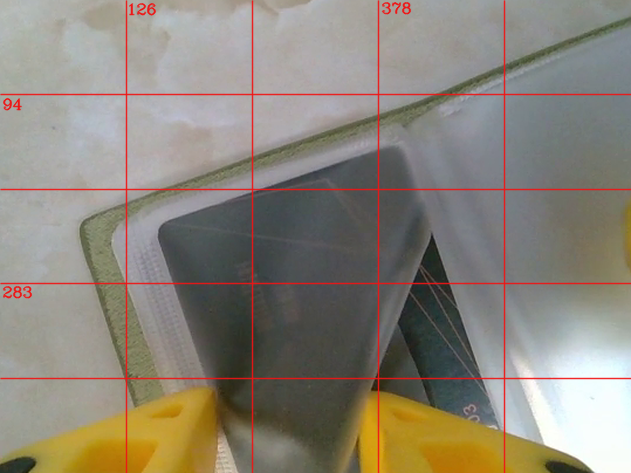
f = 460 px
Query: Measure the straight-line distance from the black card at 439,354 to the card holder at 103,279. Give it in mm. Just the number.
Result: 78
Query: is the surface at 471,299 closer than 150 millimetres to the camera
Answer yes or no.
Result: Yes.
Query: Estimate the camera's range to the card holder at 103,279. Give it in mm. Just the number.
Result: 102
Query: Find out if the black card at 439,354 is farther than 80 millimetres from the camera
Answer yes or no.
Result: Yes.
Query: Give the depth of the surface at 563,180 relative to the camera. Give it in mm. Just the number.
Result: 113
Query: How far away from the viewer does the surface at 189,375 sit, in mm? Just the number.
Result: 101
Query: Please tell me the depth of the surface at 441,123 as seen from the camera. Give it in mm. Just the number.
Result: 111
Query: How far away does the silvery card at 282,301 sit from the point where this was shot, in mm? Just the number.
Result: 102
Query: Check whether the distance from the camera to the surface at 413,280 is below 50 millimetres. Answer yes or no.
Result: No.
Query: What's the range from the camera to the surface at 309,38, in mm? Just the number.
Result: 113
